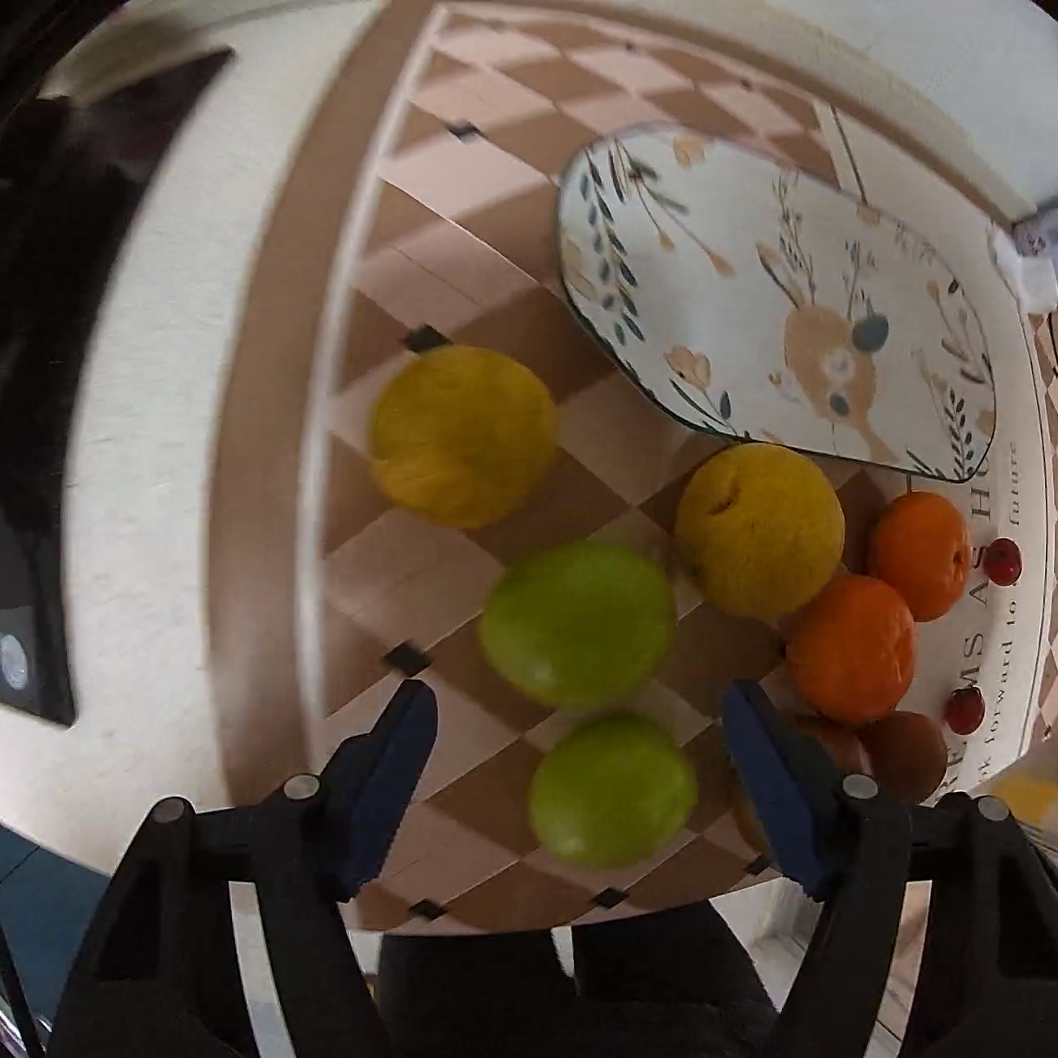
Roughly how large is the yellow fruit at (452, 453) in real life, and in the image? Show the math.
Physical size ≈ 5.1 cm
Edges: (422, 515), (501, 354)
Size in pixels = √((501 - 422)² + (515 - 354)²) = 179 px
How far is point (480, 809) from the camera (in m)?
0.18
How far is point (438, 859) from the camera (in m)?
0.18
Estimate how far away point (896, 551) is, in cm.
19.3
